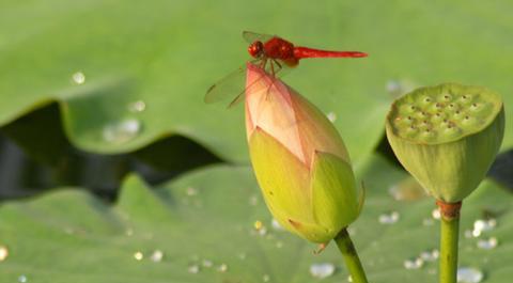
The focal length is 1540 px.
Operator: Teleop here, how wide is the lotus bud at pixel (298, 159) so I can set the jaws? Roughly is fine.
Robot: 0.03 m.
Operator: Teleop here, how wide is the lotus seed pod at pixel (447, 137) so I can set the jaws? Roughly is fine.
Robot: 0.04 m.
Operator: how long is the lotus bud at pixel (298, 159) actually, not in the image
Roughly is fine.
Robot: 0.07 m.
